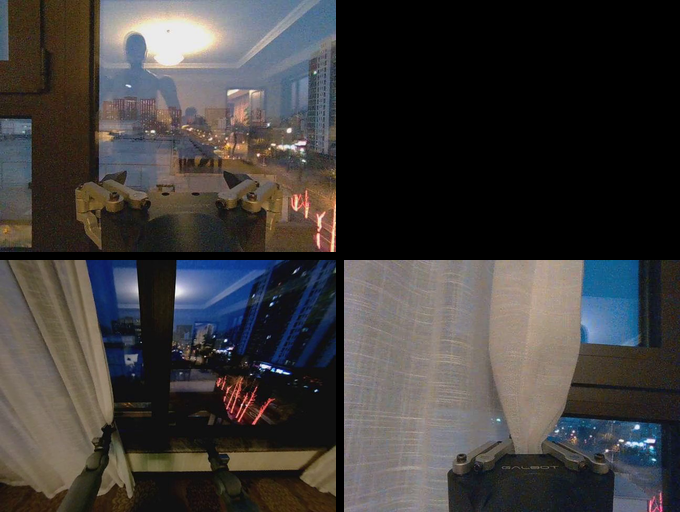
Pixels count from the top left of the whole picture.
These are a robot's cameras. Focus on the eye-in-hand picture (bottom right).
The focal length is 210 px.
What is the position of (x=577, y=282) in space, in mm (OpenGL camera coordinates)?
(60, 100, -192)

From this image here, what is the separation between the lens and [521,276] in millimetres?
186

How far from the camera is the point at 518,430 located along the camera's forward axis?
16.7cm

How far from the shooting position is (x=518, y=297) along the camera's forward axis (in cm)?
18.5

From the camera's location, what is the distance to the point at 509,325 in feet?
0.594

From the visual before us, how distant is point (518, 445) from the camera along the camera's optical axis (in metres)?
0.164

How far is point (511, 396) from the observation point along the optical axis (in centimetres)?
17.2

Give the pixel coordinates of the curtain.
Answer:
(533, 364)

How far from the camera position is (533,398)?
0.173 m

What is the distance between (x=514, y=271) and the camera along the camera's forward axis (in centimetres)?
18.5

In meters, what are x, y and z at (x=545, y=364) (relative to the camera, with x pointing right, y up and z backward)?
(0.028, 0.021, -0.179)
